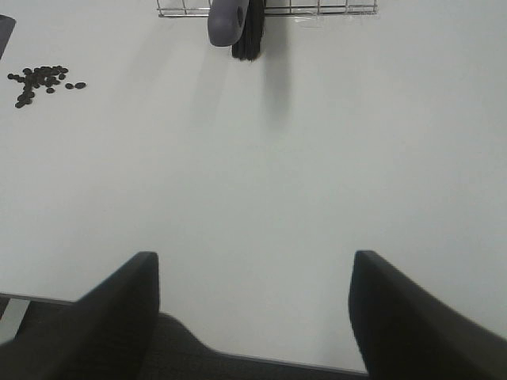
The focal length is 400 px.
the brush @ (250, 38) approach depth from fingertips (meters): 0.421
